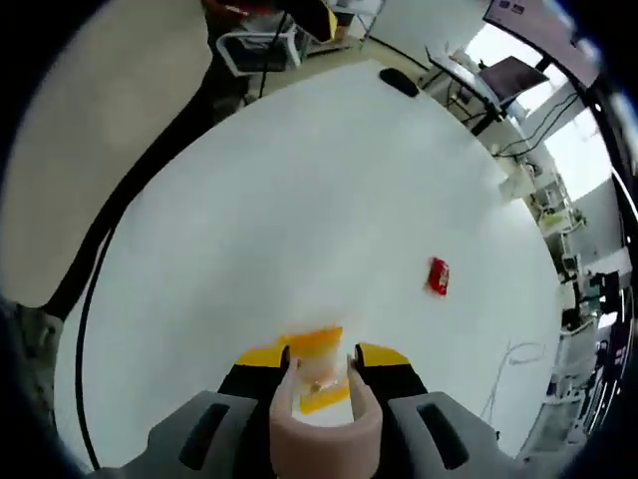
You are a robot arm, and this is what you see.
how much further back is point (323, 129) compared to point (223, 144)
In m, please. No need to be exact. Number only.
0.04
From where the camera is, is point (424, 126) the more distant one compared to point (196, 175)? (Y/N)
Y
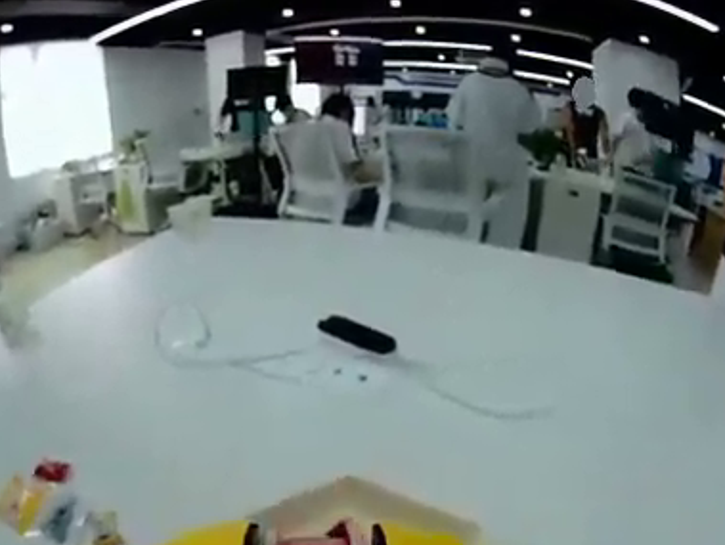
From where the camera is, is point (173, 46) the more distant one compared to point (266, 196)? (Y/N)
Y
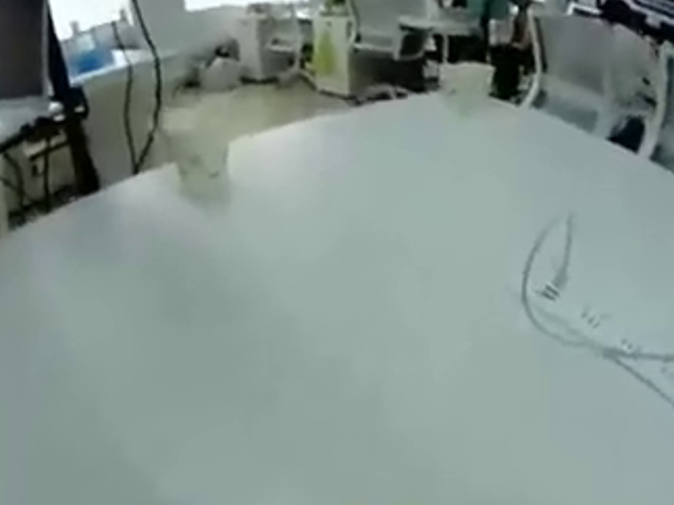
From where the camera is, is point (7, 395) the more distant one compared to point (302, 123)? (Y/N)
N
